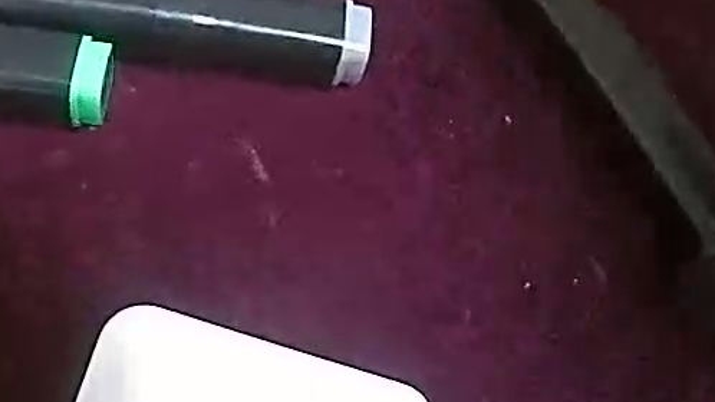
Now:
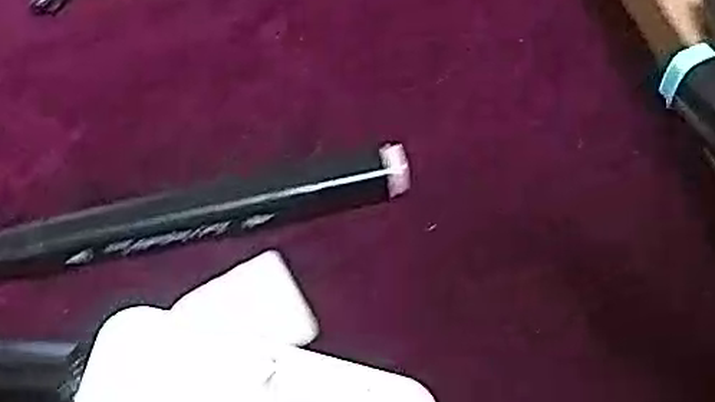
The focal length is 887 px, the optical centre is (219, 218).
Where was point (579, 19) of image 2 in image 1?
out of view
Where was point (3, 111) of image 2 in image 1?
out of view
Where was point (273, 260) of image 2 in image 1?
out of view
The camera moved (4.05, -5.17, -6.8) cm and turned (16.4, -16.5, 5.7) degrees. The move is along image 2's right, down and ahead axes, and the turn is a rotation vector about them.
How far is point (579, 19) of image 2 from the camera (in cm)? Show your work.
In image 1: out of view, so can't triangulate
Depth by eye ~ 29.4 cm
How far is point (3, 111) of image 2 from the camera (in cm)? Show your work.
In image 1: out of view, so can't triangulate
Depth by eye ~ 32.8 cm
